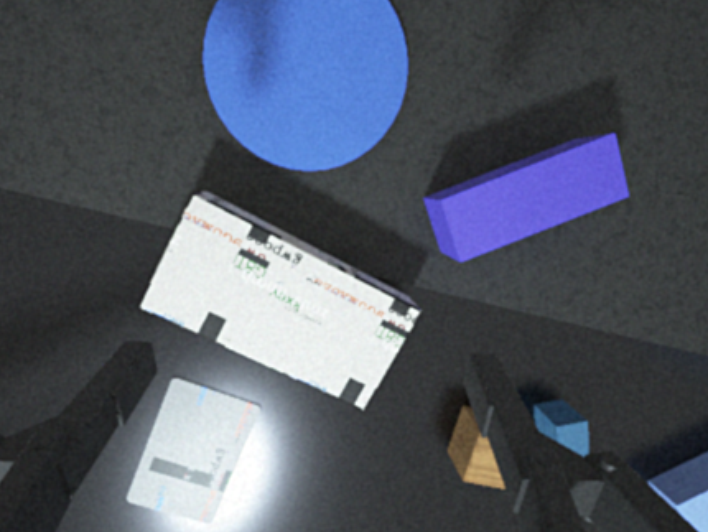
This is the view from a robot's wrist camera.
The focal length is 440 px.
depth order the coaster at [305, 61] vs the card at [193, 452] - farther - the card
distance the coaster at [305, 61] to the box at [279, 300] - 12.0 cm
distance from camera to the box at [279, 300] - 21.6 cm
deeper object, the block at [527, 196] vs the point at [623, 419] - the point at [623, 419]
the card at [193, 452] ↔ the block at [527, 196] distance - 23.6 cm
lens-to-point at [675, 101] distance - 25.0 cm
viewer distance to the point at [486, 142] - 24.3 cm
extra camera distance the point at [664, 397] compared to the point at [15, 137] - 7.1 cm
